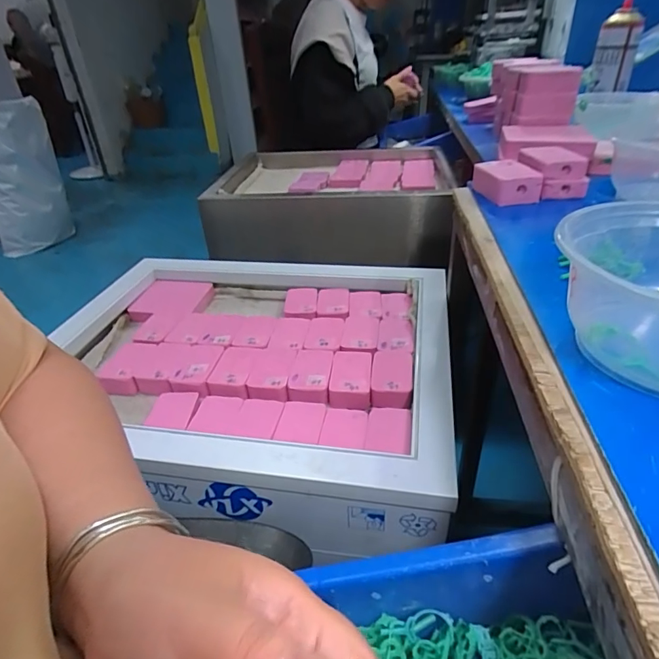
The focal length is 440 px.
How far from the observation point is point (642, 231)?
0.26 metres

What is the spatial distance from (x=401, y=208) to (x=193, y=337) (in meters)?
0.45

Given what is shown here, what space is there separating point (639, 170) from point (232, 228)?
748mm

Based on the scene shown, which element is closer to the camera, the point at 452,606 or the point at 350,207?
the point at 452,606

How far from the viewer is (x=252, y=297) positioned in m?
0.71

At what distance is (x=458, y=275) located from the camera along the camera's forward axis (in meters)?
0.61

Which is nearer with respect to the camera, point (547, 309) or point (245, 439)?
point (547, 309)

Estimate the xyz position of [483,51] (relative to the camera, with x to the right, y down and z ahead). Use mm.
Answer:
(396, -717, 1140)

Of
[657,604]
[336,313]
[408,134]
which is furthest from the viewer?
[408,134]

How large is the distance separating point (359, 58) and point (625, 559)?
120.5cm

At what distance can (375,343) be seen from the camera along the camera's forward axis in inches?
21.64

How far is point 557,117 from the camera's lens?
59.6 cm

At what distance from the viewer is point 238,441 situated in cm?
40.8

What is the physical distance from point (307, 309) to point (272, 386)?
0.552ft

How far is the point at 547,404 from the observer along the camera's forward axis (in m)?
0.22

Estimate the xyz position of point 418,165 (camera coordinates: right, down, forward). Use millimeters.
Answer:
(219, -406, 1093)

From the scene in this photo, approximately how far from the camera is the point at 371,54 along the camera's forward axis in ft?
3.64

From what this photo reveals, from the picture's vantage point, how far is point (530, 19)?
3.532 feet

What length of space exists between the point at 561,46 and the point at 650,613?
1279 mm

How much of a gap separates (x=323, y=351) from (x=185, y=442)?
19.8 cm

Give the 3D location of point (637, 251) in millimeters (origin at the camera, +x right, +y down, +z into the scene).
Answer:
(185, -47, 264)

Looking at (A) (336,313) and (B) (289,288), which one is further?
(B) (289,288)

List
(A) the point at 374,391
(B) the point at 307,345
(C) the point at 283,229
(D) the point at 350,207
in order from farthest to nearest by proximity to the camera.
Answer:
(C) the point at 283,229 → (D) the point at 350,207 → (B) the point at 307,345 → (A) the point at 374,391
